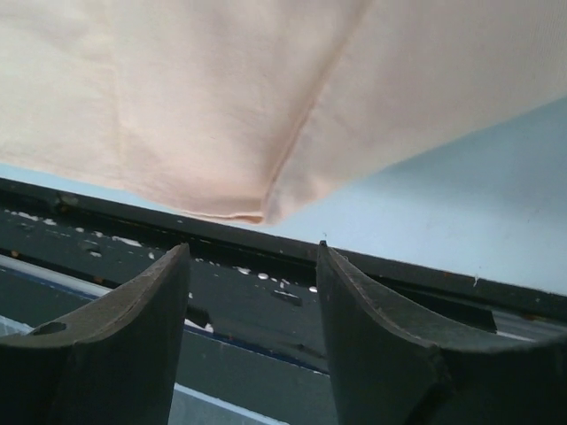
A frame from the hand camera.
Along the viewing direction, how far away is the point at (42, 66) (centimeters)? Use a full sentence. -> The point at (42, 66) has a depth from the camera of 23.3 cm.
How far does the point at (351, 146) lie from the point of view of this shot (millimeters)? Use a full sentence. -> From the lens, the point at (351, 146) is about 190 mm away.
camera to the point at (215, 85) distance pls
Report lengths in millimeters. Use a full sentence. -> In this image, the depth of the point at (215, 85) is roughly 201 mm.
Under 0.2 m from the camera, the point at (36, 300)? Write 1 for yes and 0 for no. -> 0
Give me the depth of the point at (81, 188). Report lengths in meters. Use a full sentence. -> The distance between the lens and the point at (81, 188) is 0.265 m.
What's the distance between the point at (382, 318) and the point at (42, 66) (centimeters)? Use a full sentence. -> The real-world distance between the point at (382, 318) and the point at (42, 66) is approximately 25.9 cm.
